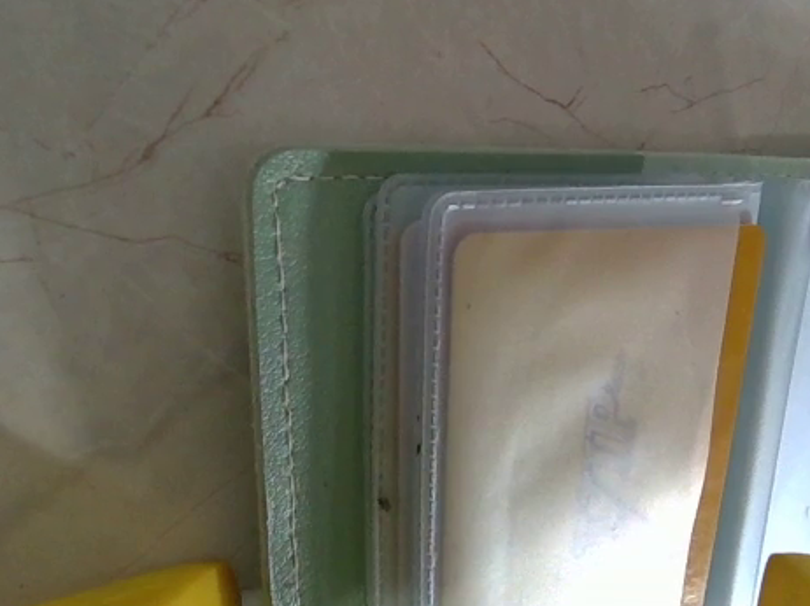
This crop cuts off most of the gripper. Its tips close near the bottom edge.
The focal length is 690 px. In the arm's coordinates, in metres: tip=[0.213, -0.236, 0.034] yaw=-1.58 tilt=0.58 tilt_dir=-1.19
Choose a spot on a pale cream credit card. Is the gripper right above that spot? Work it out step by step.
Pale cream credit card: pixel (581, 436)
Going straight down, the gripper lands at: (479, 576)
Error right in the image: about 0.017 m
Error up in the image: about 0.018 m
Image right, in the arm's axes = (cos(yaw), sin(yaw)) = (cos(-1.58), sin(-1.58)) = (-0.009, -1.000)
Image up, in the arm's axes = (-sin(yaw), cos(yaw)) = (1.000, -0.009)
Move = error right * image right + error up * image up = 0.017 * (-0.009, -1.000) + 0.018 * (1.000, -0.009) = (0.018, -0.017) m
New position = tip + move = (0.213, -0.236) + (0.018, -0.017) = (0.231, -0.253) m
Length of the move = sqrt(0.018^2 + (-0.017)^2) = 0.025 m
Lined up (within 0.02 m)? 0.025 >= 0.02, so no
